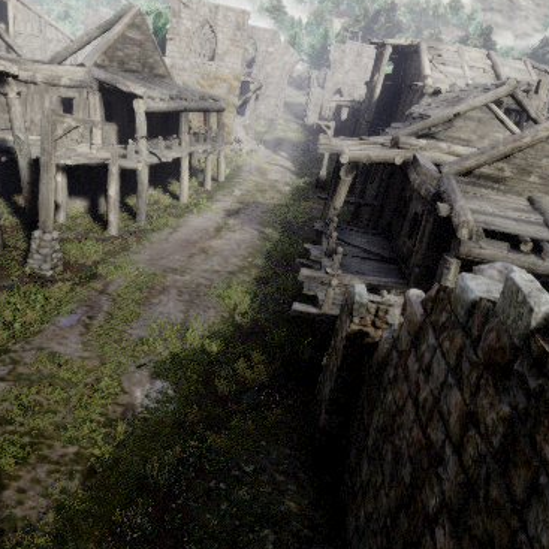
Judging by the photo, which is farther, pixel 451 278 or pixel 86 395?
pixel 451 278

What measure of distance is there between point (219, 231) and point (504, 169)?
12263 millimetres

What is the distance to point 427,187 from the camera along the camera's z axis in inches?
500

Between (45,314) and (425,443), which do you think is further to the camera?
(45,314)

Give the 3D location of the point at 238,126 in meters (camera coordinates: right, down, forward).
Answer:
(-3.27, -13.99, 44.25)

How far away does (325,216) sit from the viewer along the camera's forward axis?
60.7ft

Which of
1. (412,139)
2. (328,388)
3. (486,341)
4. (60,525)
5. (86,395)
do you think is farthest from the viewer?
(412,139)

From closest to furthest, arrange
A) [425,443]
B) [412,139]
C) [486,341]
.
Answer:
[486,341] → [425,443] → [412,139]

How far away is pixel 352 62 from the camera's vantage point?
194 ft

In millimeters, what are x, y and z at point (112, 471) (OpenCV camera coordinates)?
(-2578, 3152, 8141)

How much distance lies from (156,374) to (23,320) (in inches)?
145

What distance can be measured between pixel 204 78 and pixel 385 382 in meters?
36.7

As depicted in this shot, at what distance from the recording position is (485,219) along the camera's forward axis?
10390 mm

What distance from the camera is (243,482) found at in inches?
332

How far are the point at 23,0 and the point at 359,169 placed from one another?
31.0 meters

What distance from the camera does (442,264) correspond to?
10396 mm

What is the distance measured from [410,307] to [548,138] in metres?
8.53

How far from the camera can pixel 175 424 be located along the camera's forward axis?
945 centimetres

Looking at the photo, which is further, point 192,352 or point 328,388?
point 192,352

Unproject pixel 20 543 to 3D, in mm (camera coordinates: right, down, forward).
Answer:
(-3322, 3513, 6783)

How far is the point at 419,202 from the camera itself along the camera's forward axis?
13447 millimetres

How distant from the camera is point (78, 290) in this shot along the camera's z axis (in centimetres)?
1361

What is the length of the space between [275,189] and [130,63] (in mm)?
12048
